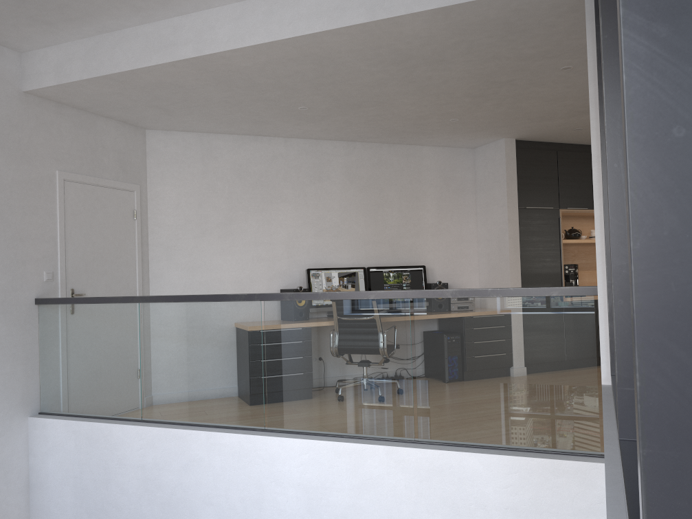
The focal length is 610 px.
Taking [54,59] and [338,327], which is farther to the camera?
[54,59]

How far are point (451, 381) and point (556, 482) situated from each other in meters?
0.75

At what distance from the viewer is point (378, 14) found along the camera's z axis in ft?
11.8

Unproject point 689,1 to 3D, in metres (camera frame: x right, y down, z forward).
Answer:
(0.43, -0.32, 0.76)

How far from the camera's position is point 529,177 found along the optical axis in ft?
23.1

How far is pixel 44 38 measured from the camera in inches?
175

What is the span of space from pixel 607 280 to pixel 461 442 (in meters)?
1.22

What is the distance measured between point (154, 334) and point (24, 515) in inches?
69.7

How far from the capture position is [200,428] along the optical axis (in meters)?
4.10

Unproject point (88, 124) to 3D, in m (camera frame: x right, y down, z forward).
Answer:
(-2.25, -1.18, 5.32)

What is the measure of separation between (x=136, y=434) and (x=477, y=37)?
3.53 metres

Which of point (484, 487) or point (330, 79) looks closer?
point (484, 487)

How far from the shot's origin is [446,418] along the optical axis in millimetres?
3520

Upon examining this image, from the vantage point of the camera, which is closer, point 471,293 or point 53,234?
point 471,293

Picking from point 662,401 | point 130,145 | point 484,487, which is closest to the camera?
point 662,401

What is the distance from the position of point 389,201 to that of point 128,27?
352cm

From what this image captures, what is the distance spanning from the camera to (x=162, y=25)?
420cm

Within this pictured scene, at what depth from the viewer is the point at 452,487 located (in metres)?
3.40

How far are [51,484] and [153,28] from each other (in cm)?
340

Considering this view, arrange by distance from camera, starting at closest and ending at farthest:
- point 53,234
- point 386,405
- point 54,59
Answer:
point 386,405, point 54,59, point 53,234

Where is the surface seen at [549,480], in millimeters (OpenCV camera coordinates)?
(1069, 1162, 3204)

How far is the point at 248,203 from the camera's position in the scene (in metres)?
6.37

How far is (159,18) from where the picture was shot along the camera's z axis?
4182 millimetres
